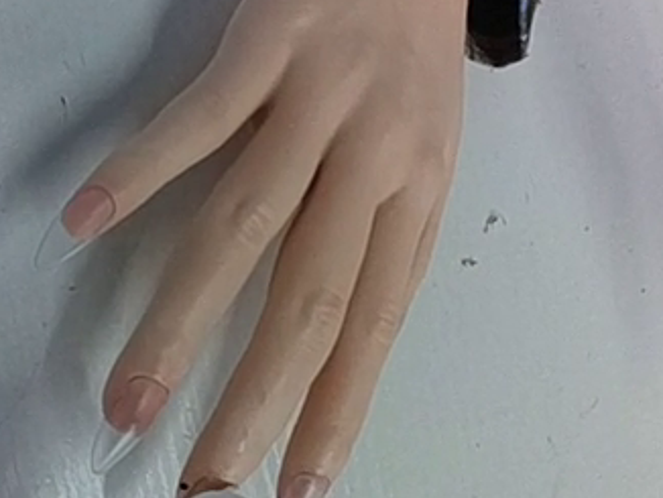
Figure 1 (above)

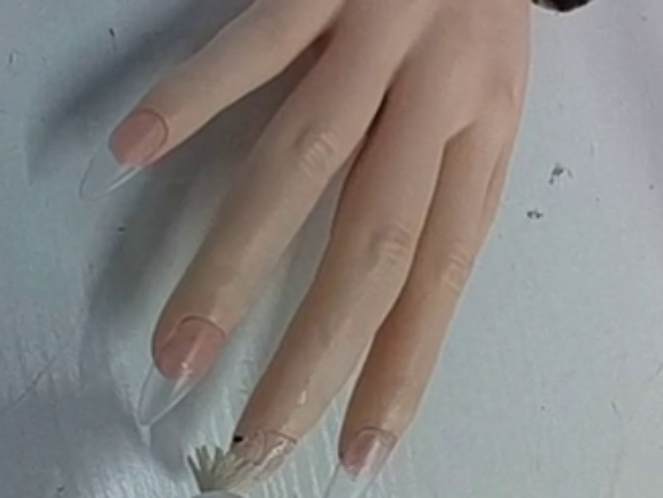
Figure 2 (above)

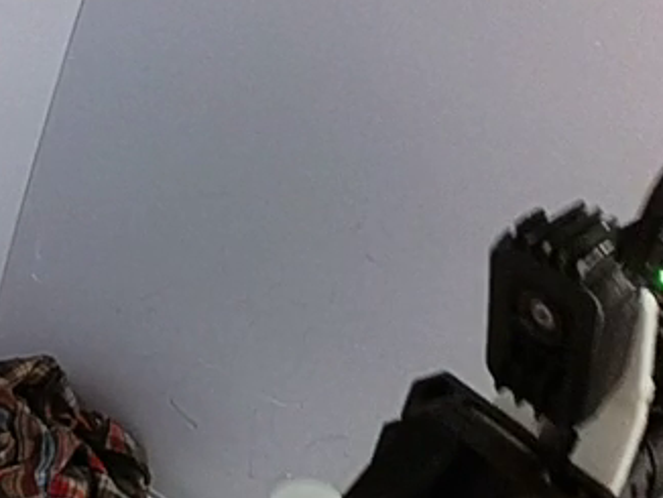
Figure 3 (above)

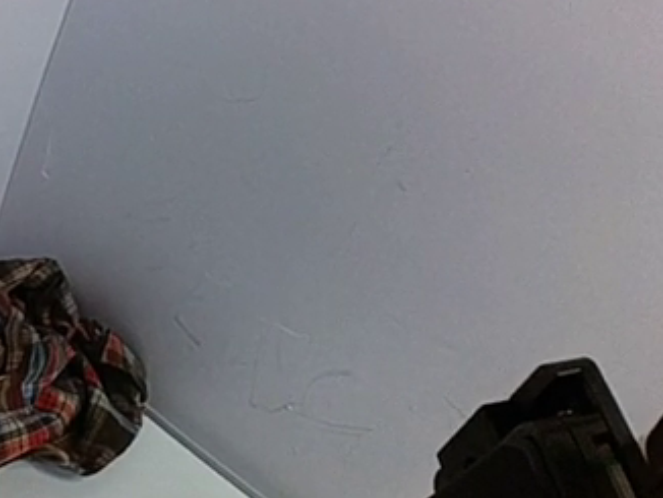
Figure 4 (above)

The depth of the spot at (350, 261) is 26.4 inches.
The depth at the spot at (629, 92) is 21.0 inches.
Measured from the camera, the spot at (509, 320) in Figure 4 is 24.7 inches away.
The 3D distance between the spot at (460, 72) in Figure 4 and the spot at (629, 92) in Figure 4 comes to 5.8 inches.
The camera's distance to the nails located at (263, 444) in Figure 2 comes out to 5.0 inches.
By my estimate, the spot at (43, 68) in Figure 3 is 28.9 inches from the camera.
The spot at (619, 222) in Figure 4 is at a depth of 22.3 inches.
